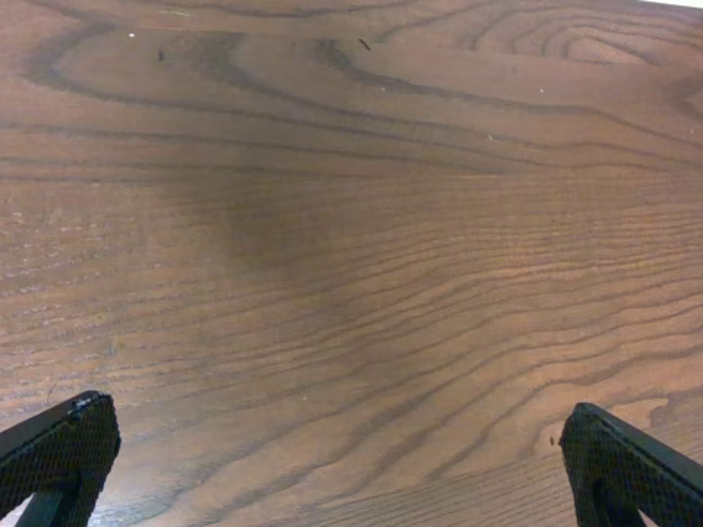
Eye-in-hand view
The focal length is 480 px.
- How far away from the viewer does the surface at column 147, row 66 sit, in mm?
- 272 millimetres.
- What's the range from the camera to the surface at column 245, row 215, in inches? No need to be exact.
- 11 inches.
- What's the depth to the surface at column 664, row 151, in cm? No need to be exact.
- 40 centimetres.
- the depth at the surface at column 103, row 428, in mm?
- 92 millimetres.
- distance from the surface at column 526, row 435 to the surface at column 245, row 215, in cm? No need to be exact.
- 23 centimetres.
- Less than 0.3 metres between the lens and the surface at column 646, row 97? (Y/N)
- N.
